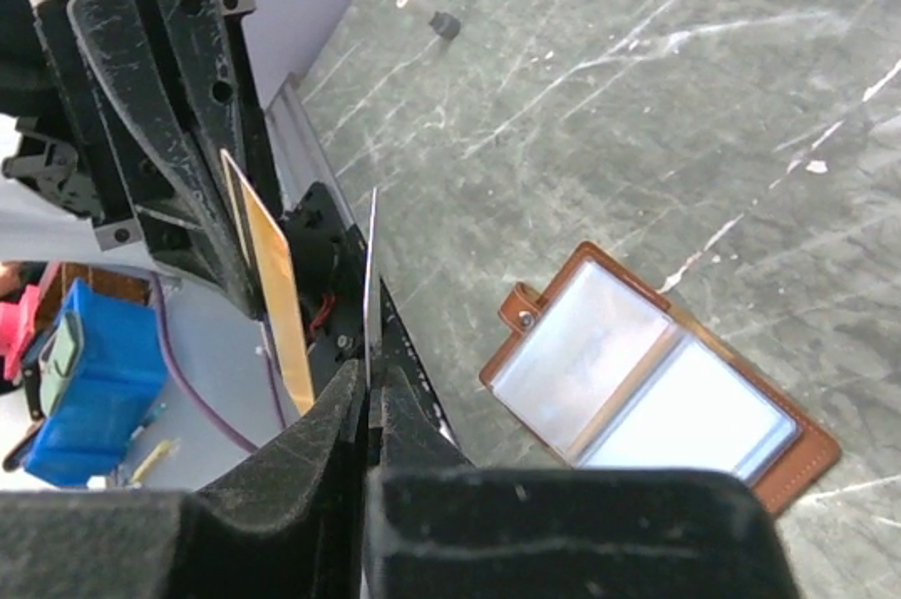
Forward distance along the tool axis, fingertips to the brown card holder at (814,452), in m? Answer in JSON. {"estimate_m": 0.040}
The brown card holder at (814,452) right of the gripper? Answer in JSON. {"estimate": true}
